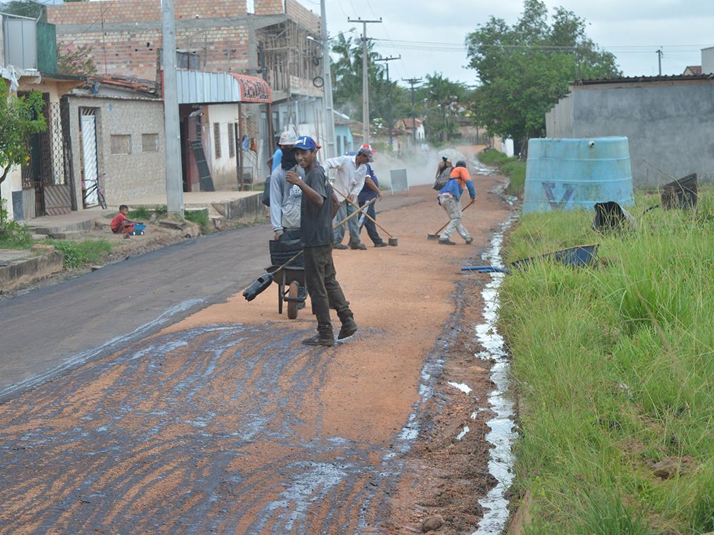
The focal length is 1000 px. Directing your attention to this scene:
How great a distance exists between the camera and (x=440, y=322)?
1013 centimetres

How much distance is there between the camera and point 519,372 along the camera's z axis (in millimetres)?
7510

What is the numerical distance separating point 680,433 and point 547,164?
1543 cm

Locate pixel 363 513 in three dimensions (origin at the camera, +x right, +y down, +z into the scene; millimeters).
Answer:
(30, 1221, 4957)

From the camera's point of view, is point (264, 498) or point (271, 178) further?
point (271, 178)

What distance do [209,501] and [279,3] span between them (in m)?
39.2

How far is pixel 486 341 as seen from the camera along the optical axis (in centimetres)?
966

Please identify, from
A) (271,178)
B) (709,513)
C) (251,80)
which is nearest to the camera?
(709,513)

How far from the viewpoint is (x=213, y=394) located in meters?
6.97

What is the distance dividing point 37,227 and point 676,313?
530 inches

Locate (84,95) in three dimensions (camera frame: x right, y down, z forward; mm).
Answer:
(-6497, -4109, 23844)

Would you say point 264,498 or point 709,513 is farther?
point 264,498

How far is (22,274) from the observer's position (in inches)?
536

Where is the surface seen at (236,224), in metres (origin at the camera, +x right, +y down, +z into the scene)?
(-2.94, -1.05, 24.55)

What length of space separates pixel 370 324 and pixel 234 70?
1297 inches

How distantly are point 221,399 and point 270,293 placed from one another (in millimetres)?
4743

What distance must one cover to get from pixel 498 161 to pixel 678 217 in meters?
61.4

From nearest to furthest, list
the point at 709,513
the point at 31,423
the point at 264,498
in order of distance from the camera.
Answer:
the point at 709,513 < the point at 264,498 < the point at 31,423

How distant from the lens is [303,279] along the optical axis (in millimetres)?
9659

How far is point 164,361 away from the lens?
795cm

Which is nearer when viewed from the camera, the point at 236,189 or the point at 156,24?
the point at 236,189

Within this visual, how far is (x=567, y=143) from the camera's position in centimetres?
1981

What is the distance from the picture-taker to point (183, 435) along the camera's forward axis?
19.7 ft
